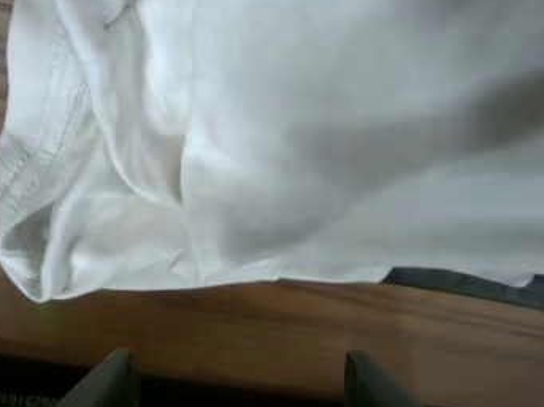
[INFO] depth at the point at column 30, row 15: 116 millimetres.
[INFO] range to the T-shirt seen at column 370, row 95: 128 millimetres.
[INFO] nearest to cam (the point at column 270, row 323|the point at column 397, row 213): The point at column 397, row 213.
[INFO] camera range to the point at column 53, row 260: 161 millimetres.
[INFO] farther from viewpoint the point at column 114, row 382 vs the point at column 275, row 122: The point at column 275, row 122.
